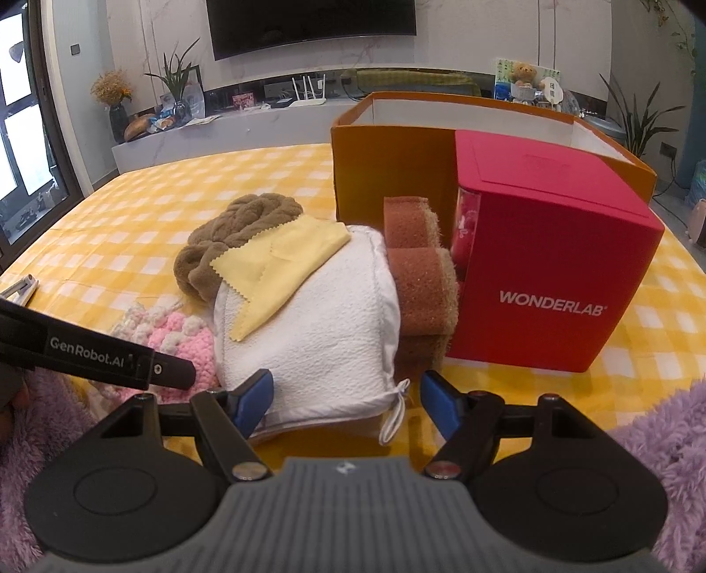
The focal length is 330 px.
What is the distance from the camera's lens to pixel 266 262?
23.3 centimetres

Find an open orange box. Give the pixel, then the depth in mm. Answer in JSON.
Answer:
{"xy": [392, 158], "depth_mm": 245}

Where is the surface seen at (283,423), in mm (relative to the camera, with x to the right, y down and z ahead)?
(-31, 58, 144)

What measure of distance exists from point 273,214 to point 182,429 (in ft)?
0.720

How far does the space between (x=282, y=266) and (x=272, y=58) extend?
203.0 centimetres

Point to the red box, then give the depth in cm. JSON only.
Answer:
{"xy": [542, 269], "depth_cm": 14.7}

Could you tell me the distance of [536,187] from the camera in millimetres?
135

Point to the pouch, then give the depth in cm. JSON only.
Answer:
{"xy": [185, 339], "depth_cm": 20.4}

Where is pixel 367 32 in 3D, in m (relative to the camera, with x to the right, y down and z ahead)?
(0.089, -1.413, 1.338)

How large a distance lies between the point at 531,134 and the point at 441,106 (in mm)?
133

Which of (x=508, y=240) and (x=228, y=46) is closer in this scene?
(x=508, y=240)

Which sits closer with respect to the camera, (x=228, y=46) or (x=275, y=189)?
(x=275, y=189)

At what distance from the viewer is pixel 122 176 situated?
0.657 metres

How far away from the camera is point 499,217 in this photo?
0.450ft

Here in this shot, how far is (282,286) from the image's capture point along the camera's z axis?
212 millimetres

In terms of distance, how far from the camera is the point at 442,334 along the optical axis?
0.157m

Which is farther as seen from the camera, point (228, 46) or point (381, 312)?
point (228, 46)

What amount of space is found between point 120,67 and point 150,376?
2.962 meters

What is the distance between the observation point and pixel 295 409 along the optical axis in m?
0.144

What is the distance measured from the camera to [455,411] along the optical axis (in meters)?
0.105
